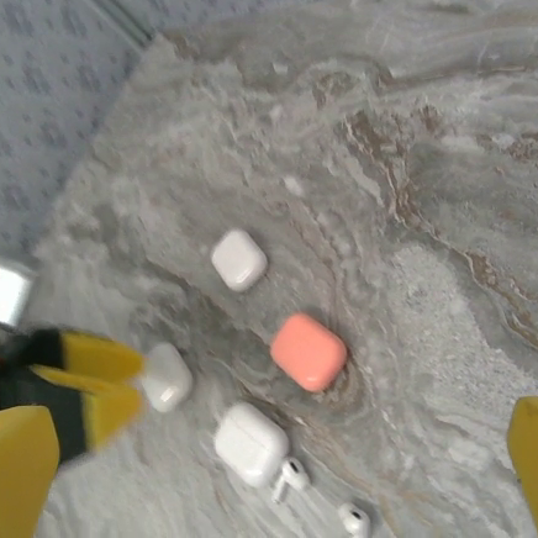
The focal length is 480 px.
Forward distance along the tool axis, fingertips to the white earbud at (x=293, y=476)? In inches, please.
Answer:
6.2 inches forward.
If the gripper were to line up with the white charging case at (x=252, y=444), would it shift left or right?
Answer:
left
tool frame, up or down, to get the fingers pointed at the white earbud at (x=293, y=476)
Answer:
It's down.
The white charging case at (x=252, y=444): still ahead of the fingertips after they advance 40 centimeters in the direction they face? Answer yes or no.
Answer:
no
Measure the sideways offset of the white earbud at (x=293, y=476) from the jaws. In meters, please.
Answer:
Around 0.011 meters right.
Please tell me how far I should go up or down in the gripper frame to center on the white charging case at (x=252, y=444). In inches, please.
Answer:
The gripper should go 8.1 inches down.
